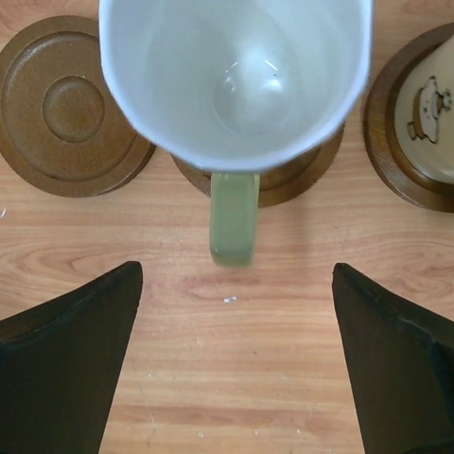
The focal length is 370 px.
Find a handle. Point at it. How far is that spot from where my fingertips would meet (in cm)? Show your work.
Where the fingertips would meet: at (235, 273), depth ≈ 14.9 cm
Handle: at (234, 193), depth ≈ 12.9 cm
Ahead = object depth − fingertip depth = 12.9 − 14.9 = -2.0 cm
Right of the fingertips ≈ 0.0 cm
Down from the fingertips ≈ -3.0 cm
Straight-line distance = √(ahead² + right² + down²) = √((-2.0)² + 0.0² + (-3.0)²) = 3.6 cm
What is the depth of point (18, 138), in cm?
23.2
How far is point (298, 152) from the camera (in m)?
0.108
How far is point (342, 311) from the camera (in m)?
0.137
